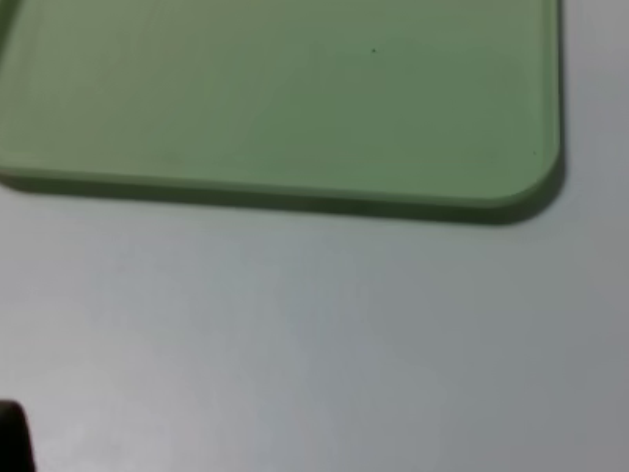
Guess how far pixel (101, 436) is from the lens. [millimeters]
375 mm.
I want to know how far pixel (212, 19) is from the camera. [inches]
Close to 18.8 in.
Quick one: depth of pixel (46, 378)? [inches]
The camera is 15.3 in from pixel (46, 378).
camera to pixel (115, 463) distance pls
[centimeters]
I'd say 36.9 cm.
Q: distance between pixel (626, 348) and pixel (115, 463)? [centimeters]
Close to 20.4 cm.
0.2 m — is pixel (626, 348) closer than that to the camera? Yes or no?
No
